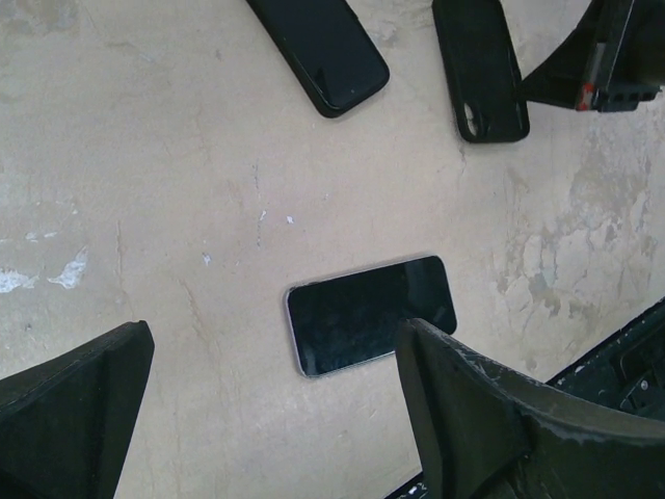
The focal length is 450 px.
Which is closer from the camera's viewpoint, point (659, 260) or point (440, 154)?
point (440, 154)

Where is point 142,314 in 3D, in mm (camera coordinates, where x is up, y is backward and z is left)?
(-43, -288, 127)

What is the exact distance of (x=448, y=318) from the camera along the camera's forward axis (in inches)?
15.31

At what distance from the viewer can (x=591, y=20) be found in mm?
357

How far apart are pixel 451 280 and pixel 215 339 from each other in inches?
8.39

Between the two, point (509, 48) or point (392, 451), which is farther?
point (509, 48)

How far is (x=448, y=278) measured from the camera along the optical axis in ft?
1.32

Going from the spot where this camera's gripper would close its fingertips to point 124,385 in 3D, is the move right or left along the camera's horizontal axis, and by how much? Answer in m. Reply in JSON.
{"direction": "left", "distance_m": 0.040}

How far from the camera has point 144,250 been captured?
29.3 cm

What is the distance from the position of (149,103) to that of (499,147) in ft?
1.06

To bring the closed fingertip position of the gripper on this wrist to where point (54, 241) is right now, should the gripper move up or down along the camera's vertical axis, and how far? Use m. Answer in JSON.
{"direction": "up", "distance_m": 0.031}

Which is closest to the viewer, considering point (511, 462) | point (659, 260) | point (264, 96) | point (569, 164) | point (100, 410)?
point (511, 462)

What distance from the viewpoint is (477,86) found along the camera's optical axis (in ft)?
1.41

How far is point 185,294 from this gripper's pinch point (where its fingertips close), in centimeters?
17.5

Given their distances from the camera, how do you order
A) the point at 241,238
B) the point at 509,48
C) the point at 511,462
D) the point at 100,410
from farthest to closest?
the point at 509,48 > the point at 241,238 > the point at 100,410 > the point at 511,462

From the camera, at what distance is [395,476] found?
0.36m

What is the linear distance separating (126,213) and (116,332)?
189mm

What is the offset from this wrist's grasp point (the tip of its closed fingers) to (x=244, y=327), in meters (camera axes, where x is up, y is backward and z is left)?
(-0.030, -0.170, 0.044)

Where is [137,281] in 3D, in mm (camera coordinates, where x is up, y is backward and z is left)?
(-21, -289, 130)

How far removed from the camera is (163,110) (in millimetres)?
310

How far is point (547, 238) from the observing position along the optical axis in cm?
46.3

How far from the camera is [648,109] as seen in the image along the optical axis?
0.56m

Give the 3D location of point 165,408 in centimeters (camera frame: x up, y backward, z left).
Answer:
(-10.5, -28.8, 11.1)

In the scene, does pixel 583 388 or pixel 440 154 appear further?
pixel 583 388

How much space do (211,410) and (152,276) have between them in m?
0.10

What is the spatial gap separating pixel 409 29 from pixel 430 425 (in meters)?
0.39

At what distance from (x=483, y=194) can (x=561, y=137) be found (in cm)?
13.3
